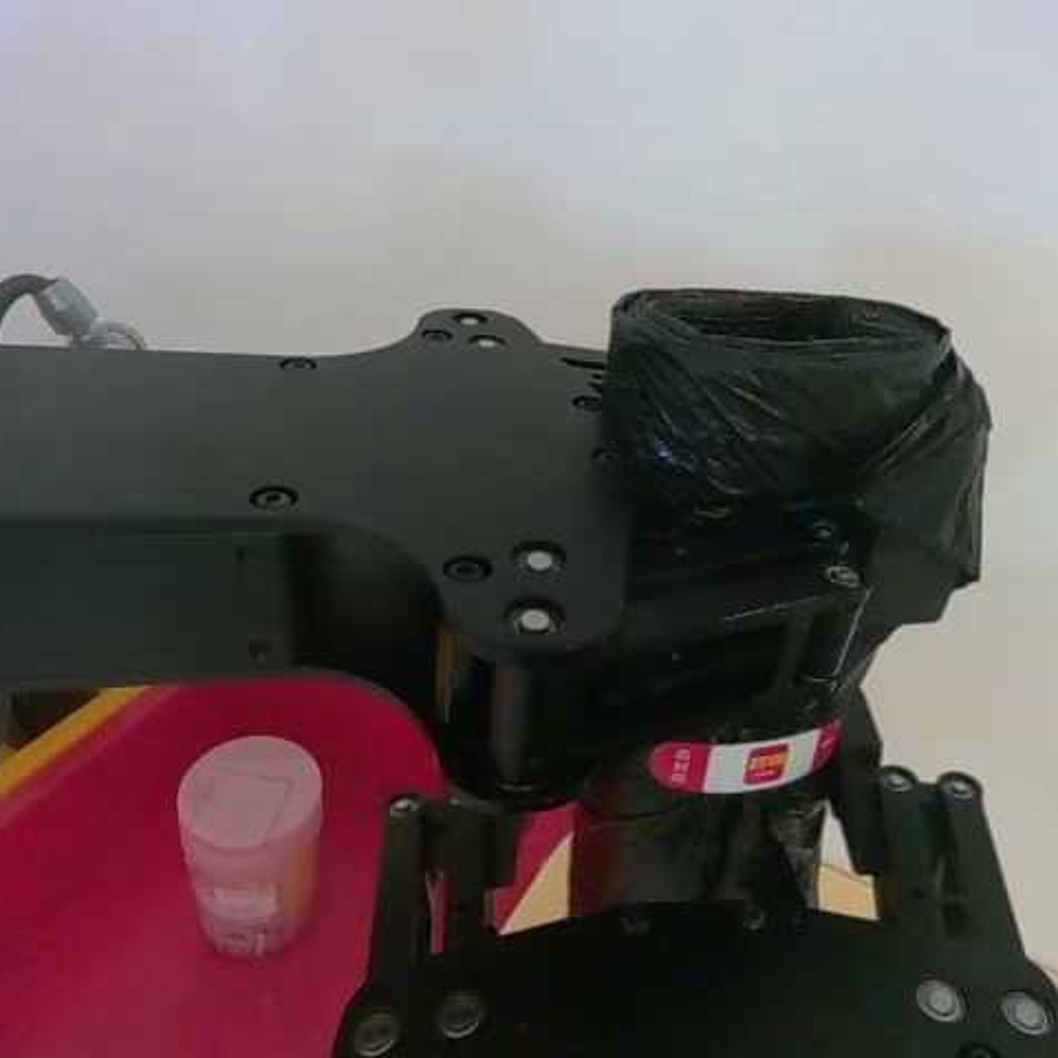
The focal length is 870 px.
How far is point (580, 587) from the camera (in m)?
0.091
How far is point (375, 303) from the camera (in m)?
0.314
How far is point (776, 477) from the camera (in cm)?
10.8
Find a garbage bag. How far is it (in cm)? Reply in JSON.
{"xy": [748, 397], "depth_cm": 10.3}
